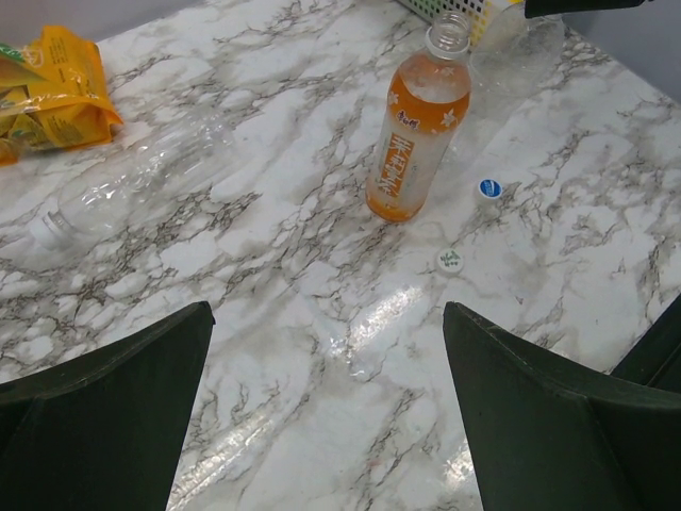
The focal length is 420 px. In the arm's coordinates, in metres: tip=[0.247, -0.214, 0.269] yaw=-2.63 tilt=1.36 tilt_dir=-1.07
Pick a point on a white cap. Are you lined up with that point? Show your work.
White cap: at (450, 263)
Going straight down, the gripper lands at: (314, 412)
Gap right in the image ≈ 0.139 m
Gap up in the image ≈ 0.149 m
Image right, in the arm's axes = (cos(yaw), sin(yaw)) = (cos(-2.63), sin(-2.63)) = (-0.872, -0.490)
Image up, in the arm's axes = (-sin(yaw), cos(yaw)) = (0.490, -0.872)
Move = gap right · image right + gap up · image up = 0.139 · (-0.872, -0.490) + 0.149 · (0.490, -0.872) = (-0.048, -0.198) m
Goal = tip + move = (0.247, -0.214) + (-0.048, -0.198) = (0.199, -0.412) m
Length of the move = √((-0.048)² + (-0.198)²) = 0.204 m
Lined up (within 0.02 m)? 0.204 ≥ 0.02, so no
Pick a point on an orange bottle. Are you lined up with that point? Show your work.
Orange bottle: at (429, 95)
Going straight down, the gripper lands at: (314, 412)
Gap right in the image ≈ 0.074 m
Gap up in the image ≈ 0.195 m
Image right, in the arm's axes = (cos(yaw), sin(yaw)) = (cos(-2.63), sin(-2.63)) = (-0.872, -0.490)
Image up, in the arm's axes = (-sin(yaw), cos(yaw)) = (0.490, -0.872)
Move = gap right · image right + gap up · image up = 0.074 · (-0.872, -0.490) + 0.195 · (0.490, -0.872) = (0.031, -0.206) m
Goal = tip + move = (0.247, -0.214) + (0.031, -0.206) = (0.278, -0.420) m
Length of the move = √(0.031² + (-0.206)²) = 0.208 m
Lined up (within 0.02 m)? 0.208 ≥ 0.02, so no
